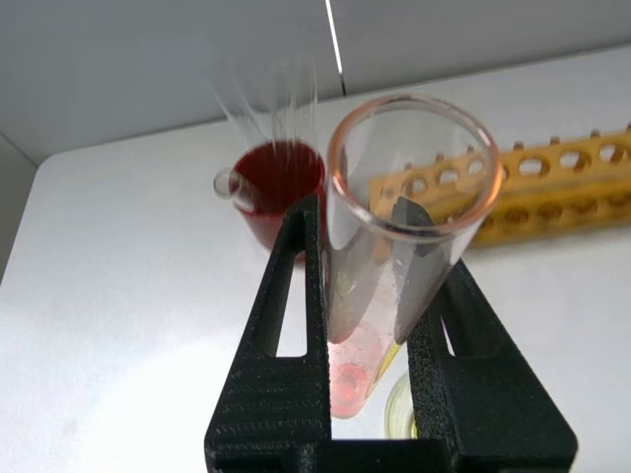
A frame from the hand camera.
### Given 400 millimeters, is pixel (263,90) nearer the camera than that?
no

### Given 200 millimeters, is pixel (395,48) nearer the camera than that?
no

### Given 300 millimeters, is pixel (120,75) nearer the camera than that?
no

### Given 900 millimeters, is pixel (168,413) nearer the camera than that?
yes

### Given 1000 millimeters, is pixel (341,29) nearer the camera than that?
yes

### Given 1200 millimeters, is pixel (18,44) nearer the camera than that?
yes

